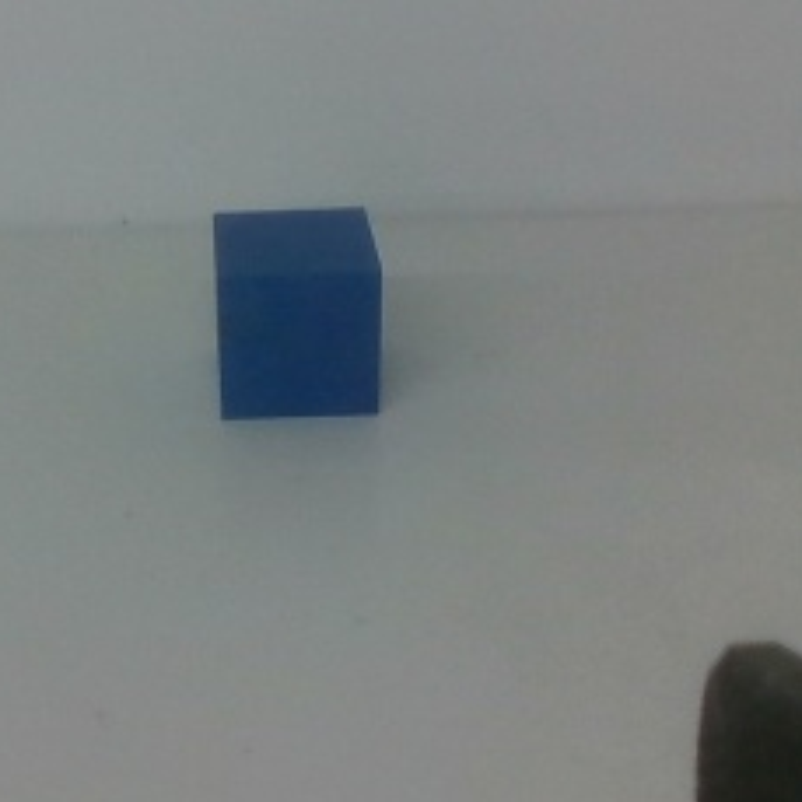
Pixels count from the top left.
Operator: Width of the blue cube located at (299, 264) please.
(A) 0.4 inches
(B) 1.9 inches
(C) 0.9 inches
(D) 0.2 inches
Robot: (B)
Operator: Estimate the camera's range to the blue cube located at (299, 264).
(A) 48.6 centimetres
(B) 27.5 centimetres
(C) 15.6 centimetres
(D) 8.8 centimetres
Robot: (A)
